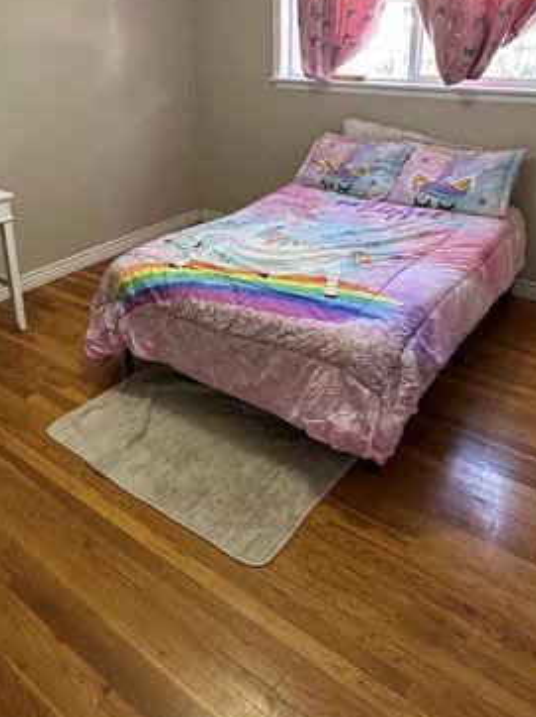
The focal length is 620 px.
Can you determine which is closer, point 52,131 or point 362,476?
point 362,476

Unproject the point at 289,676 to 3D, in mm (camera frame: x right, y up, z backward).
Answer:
(48, -749, -1791)

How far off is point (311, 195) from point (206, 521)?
198cm

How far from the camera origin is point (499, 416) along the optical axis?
2.64m

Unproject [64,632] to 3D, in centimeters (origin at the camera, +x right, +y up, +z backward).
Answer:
(-56, -70, -188)

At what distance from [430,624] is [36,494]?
1319mm

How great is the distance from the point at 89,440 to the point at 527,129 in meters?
2.65

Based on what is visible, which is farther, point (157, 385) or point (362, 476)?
point (157, 385)

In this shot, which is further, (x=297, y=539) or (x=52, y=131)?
(x=52, y=131)

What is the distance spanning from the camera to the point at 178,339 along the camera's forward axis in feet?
8.28

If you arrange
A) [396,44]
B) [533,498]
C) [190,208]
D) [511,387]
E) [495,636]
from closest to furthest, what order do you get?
[495,636], [533,498], [511,387], [396,44], [190,208]

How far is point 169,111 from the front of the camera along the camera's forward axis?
4.11 metres

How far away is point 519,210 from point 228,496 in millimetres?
2200

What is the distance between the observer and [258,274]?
8.19 feet

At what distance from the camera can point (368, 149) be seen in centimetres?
344

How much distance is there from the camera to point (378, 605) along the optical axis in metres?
1.95

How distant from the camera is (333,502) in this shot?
227 cm

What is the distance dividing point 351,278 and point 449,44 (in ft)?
5.16

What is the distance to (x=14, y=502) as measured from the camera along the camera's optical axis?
7.41 feet

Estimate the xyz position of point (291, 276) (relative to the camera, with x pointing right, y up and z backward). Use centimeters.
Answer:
(9, 36, -250)

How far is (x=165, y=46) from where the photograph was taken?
386 centimetres

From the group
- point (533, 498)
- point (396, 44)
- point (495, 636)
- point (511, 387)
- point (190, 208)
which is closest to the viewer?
point (495, 636)

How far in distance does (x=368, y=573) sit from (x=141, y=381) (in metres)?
1.29
